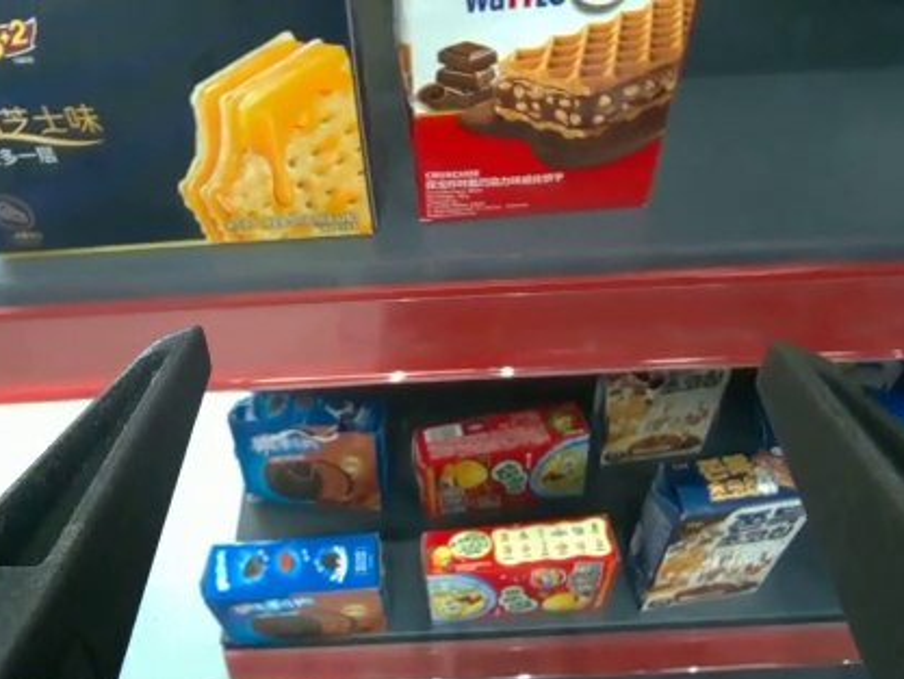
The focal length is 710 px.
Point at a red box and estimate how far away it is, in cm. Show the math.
Pixel: (497, 463)
Edge pixels: (417, 473), (589, 448)
Size in pixels = √((589 − 417)² + (473 − 448)²) = 174 px
Physical size ≈ 14.0 cm
Distance = focal length × physical size / size in pixels = 710 × 14.0 / 174 = 57.1 cm
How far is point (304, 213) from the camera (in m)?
0.26
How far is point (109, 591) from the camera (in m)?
0.09
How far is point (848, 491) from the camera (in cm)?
10.0
